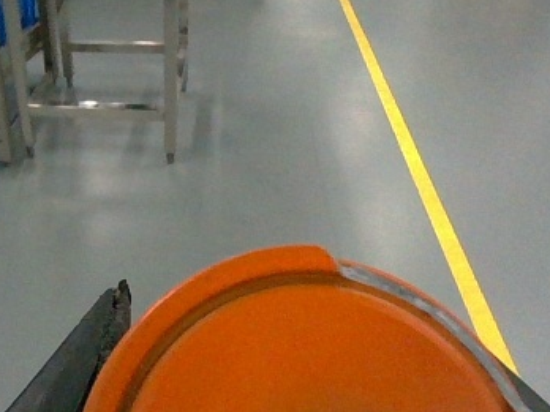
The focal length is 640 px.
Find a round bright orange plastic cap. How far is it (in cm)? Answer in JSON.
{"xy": [296, 389], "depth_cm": 6.6}
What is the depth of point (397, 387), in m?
0.067
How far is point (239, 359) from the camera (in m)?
0.067
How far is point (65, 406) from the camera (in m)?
0.067
